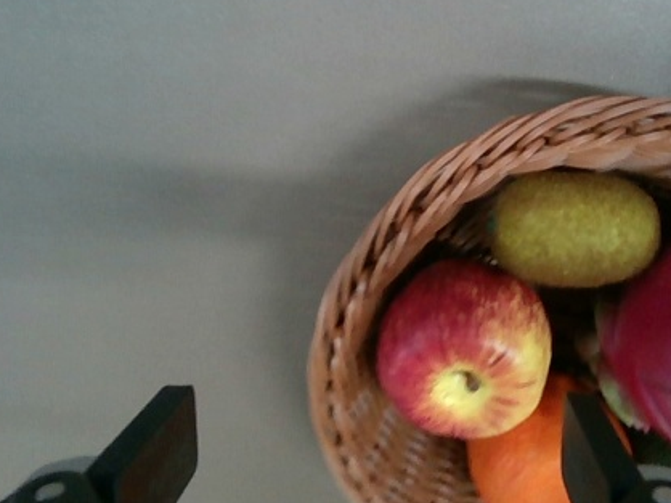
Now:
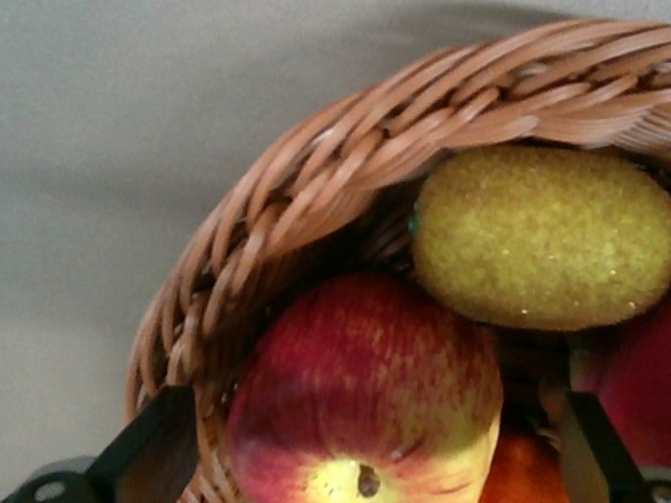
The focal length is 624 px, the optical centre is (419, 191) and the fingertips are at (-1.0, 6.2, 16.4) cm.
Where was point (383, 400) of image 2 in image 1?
[483, 327]
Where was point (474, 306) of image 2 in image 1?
[533, 270]
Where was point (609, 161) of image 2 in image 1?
[613, 179]
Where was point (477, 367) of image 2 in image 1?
[535, 311]
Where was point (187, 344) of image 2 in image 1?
[358, 301]
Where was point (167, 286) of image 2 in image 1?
[346, 263]
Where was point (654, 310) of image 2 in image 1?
[645, 272]
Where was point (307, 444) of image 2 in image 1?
[436, 357]
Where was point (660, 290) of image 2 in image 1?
[648, 257]
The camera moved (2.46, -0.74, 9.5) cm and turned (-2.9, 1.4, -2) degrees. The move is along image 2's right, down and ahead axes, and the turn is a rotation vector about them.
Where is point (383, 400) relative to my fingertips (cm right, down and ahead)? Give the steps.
Same point in image 1: (483, 327)
Lens distortion: small
With the camera's turn undone = (483, 327) rotated by (2.9, -1.4, 2) degrees = (463, 296)
Disparity in y = 296 - 400 = -104 px
Pixels from centre = 296 - 191 = 105 px
Depth = (focal length * move down - pixels from centre * move ahead) / disparity = (624 * (-0.74) - 105 * 9.5) / (-104) = (-461.76 - 997.5) / (-104) = -1459.26 / (-104) = 14.0 cm
Right of the camera = (x - centre x) * depth / focal length = (383 - 419) * 14.0 / 624 = -0.8 cm
Down from the camera = (y - centre y) * depth / focal length = (400 - 191) * 14.0 / 624 = 4.7 cm
From the fingertips = (right, down, depth) - fingertips = (-0.8, 4.7, 14.0) - (-1.0, 6.2, 16.4) = (0.2, -1.5, -2.4) cm
Between the fingers? maybe
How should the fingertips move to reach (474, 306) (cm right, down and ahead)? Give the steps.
Same point in image 1: (533, 270)
Lens distortion: small
With the camera's turn undone = (533, 270) rotated by (2.9, -1.4, 2) degrees = (515, 241)
Disparity in y = 241 - 306 = -65 px
Pixels from centre = 241 - 191 = 50 px
Depth = (focal length * move down - pixels from centre * move ahead) / disparity = (624 * (-0.74) - 50 * 9.5) / (-65) = (-461.76 - 475) / (-65) = -936.76 / (-65) = 14.4 cm
Right of the camera = (x - centre x) * depth / focal length = (474 - 419) * 14.4 / 624 = 1.3 cm
Down from the camera = (y - centre y) * depth / focal length = (306 - 191) * 14.4 / 624 = 2.7 cm
From the fingertips = (right, down, depth) - fingertips = (1.3, 2.7, 14.4) - (-1.0, 6.2, 16.4) = (2.3, -3.5, -2.0) cm
Between the fingers? no
